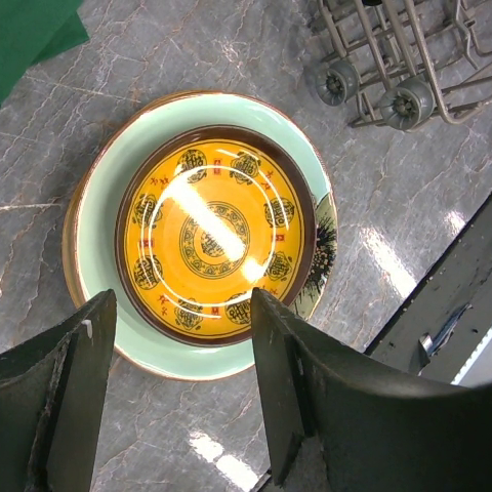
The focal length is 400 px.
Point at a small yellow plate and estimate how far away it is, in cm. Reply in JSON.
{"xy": [216, 222], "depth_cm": 28.4}
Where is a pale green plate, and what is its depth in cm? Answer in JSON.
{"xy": [177, 113], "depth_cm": 25.5}
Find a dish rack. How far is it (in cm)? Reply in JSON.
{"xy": [419, 87], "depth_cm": 25.3}
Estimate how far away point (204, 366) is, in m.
0.28
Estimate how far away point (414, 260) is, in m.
0.40
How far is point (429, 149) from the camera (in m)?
0.39
